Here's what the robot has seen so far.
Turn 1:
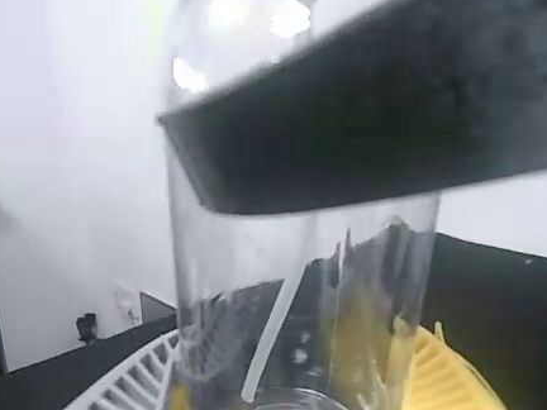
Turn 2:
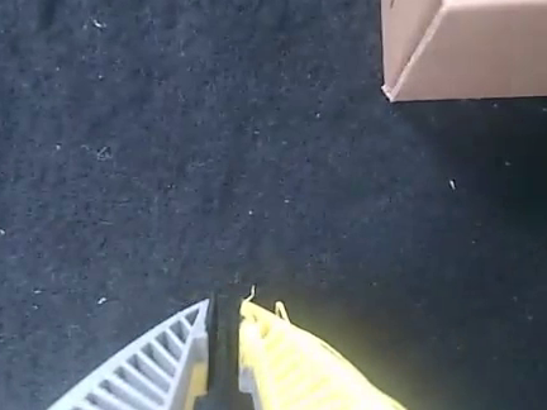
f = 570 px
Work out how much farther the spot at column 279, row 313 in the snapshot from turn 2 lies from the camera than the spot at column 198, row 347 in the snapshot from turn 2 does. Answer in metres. Around 0.025 meters.
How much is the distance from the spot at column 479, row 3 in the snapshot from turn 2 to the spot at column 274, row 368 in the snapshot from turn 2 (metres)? Around 0.072 meters.
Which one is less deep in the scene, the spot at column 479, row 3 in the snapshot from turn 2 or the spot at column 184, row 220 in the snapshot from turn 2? The spot at column 479, row 3 in the snapshot from turn 2.
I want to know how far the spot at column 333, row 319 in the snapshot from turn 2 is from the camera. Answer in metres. Around 0.136 meters.
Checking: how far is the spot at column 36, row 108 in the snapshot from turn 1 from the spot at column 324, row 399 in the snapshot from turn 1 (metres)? Around 1.422 meters.
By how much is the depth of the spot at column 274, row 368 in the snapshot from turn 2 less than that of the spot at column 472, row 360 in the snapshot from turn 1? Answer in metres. 0.371 meters.
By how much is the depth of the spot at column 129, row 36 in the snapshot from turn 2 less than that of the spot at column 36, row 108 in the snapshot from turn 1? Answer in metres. 1.226 meters.
